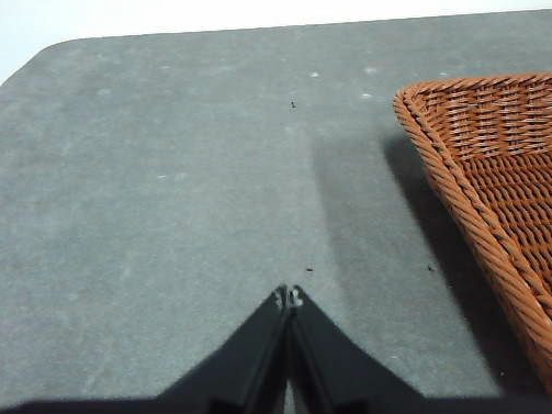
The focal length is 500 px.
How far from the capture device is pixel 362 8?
2.353 ft

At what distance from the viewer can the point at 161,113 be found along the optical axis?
1.655 feet

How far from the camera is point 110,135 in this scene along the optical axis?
1.547 ft

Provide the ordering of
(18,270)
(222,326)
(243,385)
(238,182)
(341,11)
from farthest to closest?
1. (341,11)
2. (238,182)
3. (18,270)
4. (222,326)
5. (243,385)

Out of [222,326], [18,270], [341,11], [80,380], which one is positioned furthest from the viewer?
[341,11]

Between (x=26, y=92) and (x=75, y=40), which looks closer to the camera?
(x=26, y=92)

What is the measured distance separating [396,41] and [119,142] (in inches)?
15.24

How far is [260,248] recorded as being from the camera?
32.7 centimetres

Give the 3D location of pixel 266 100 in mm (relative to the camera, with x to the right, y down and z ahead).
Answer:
(-10, -111, 519)

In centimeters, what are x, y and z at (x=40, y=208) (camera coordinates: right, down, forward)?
(-17.7, 0.1, 38.1)

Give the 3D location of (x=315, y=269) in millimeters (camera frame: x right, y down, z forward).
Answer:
(24, 39, 306)

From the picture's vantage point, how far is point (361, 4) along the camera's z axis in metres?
0.71

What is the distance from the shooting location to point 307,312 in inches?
4.45

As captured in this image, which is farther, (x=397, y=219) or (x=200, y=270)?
(x=397, y=219)

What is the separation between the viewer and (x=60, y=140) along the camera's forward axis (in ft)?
1.54

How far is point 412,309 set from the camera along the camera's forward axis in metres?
0.28

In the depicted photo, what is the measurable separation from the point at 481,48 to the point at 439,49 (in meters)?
0.05

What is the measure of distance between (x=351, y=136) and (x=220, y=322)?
23.0cm

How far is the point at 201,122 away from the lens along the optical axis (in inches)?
19.11

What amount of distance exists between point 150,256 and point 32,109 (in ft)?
0.99

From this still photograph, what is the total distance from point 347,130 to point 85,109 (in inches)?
10.84

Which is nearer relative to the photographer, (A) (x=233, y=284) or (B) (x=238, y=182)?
(A) (x=233, y=284)

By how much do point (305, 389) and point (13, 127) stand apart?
0.49m
